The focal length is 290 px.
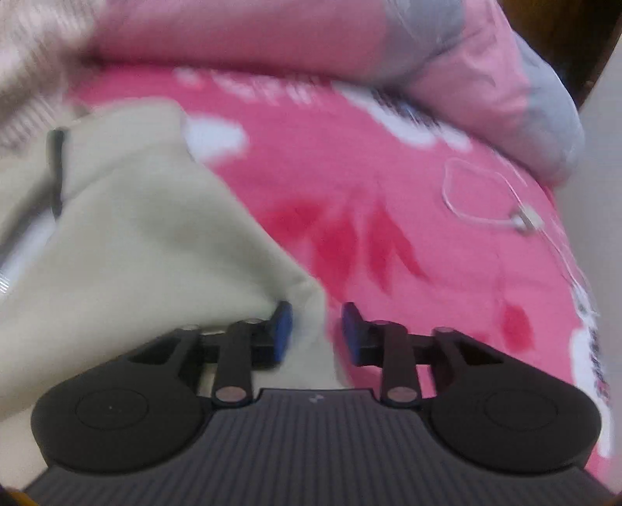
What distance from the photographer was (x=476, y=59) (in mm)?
319

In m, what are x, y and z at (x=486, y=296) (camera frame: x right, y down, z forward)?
(0.148, 0.047, 0.216)

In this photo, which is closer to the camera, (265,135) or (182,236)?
(182,236)

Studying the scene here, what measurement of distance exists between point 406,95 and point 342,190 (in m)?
0.254

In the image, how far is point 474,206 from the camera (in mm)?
293

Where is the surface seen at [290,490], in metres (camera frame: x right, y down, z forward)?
(-0.004, 0.038, 0.032)

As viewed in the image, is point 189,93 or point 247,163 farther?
point 189,93

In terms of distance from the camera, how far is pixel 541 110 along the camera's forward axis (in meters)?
0.339

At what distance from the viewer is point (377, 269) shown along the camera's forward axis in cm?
20.4

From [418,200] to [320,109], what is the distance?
0.162 metres

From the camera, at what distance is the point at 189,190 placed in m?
0.122

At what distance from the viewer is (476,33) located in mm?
293

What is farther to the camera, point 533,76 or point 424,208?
point 533,76

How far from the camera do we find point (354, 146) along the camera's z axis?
0.966 ft

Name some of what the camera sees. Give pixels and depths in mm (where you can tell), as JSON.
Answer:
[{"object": "bed", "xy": [389, 218], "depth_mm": 239}, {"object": "white cable", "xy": [505, 202]}]

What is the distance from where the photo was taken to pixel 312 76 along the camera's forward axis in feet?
1.110

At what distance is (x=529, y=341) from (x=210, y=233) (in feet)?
0.869

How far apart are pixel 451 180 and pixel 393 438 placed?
0.326 m
